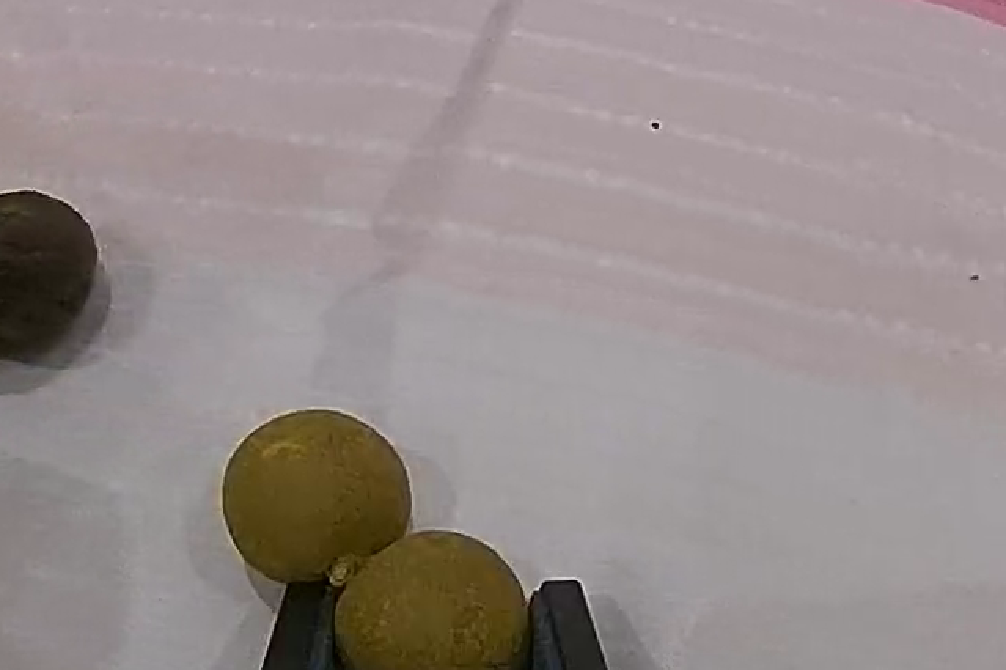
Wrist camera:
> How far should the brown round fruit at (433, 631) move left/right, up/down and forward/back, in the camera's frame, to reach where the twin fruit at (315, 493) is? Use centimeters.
1.5 to the left; 1.5 up; 0.9 forward
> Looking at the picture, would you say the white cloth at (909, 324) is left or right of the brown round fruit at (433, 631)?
right
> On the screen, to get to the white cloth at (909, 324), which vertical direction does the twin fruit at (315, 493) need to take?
up
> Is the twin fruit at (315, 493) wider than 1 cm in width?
Yes.
